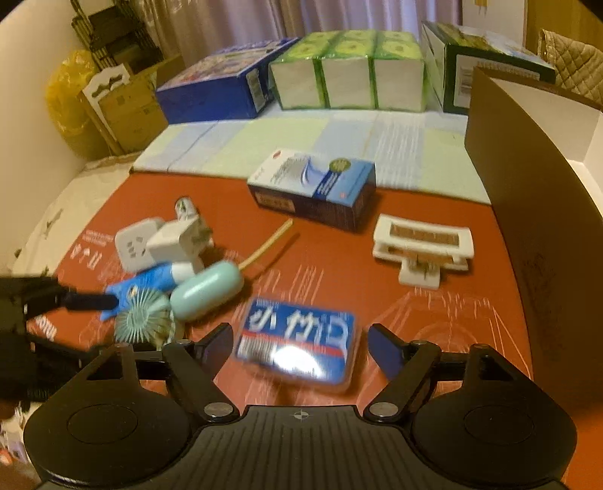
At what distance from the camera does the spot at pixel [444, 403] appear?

about 56 millimetres

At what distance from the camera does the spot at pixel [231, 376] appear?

about 202 millimetres

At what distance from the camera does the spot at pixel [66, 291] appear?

about 174 millimetres

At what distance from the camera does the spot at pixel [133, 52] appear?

about 1210 millimetres

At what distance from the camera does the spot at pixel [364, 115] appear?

about 393 millimetres

